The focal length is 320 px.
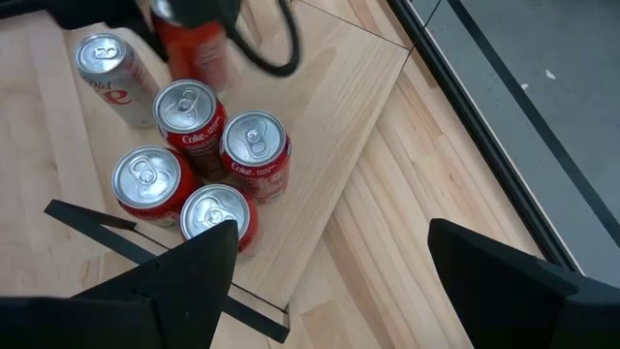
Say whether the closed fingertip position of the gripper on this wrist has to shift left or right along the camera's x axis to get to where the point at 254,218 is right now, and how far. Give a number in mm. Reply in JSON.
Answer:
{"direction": "left", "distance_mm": 56}

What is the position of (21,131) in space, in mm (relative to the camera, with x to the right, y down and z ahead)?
(-397, -62, 433)

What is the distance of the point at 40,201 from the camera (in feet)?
1.333

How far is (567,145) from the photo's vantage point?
1.473 meters

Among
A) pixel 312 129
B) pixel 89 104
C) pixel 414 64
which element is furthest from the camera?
pixel 414 64

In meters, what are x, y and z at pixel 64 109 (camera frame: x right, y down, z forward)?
(-0.349, -0.097, 0.448)

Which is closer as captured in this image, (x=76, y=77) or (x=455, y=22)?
(x=76, y=77)

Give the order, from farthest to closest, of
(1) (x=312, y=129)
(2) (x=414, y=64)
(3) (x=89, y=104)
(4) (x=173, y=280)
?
(2) (x=414, y=64) > (3) (x=89, y=104) > (1) (x=312, y=129) > (4) (x=173, y=280)

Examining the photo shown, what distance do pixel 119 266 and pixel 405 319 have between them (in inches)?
14.35

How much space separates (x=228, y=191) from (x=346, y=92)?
0.254 metres

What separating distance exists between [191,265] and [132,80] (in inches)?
14.02

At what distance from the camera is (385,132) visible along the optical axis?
18.79 inches

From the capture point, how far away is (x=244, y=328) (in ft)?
1.246

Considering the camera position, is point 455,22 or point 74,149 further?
point 455,22

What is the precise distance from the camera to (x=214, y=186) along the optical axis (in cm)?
25.9

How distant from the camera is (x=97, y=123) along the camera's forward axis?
17.51 inches

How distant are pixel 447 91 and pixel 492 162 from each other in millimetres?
131

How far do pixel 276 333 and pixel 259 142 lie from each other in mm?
152

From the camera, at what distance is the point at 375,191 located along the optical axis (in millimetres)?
447

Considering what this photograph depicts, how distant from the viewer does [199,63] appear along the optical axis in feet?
1.021

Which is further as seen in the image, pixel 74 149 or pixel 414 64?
pixel 414 64

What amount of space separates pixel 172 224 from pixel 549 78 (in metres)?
1.952

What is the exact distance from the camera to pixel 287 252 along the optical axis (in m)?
0.370

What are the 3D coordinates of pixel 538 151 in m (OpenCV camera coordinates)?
(1.067, -0.115, 1.451)

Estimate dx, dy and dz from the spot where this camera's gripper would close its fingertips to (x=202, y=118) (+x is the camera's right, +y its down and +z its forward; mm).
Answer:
(-104, -70, 170)

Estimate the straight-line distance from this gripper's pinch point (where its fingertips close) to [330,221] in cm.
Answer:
32.3

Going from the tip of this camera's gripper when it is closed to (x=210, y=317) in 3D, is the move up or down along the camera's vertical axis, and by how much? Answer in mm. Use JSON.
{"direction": "down", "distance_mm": 19}
